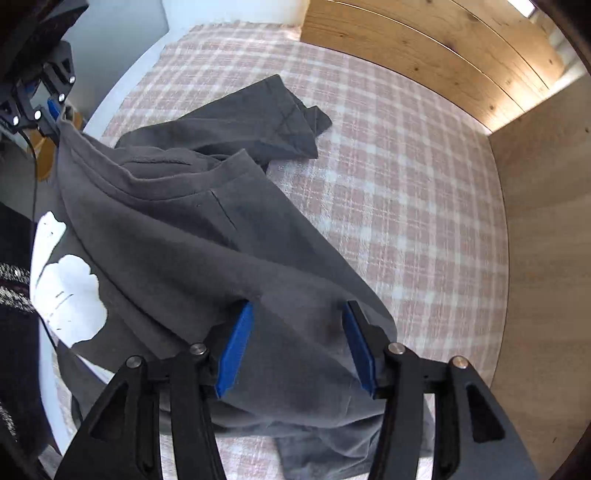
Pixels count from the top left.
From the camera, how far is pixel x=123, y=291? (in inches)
4.5 in

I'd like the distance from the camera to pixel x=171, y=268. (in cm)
12.0 cm

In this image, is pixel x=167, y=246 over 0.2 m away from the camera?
no

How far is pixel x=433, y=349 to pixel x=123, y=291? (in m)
0.268 m

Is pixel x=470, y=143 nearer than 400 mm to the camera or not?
yes

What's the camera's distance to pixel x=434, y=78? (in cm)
24.3 cm

